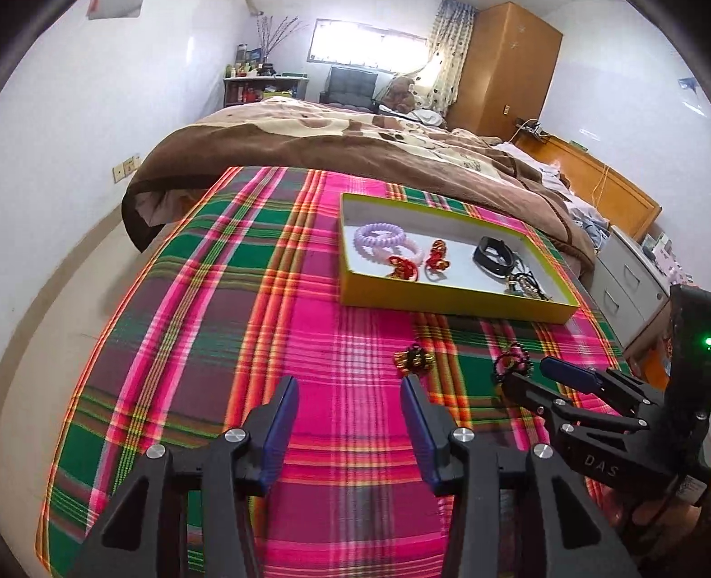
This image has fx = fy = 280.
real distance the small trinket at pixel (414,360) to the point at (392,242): 0.128 m
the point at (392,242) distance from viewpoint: 0.270 m
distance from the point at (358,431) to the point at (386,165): 0.746 m
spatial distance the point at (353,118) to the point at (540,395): 1.448 m
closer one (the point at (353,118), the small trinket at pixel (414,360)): the small trinket at pixel (414,360)
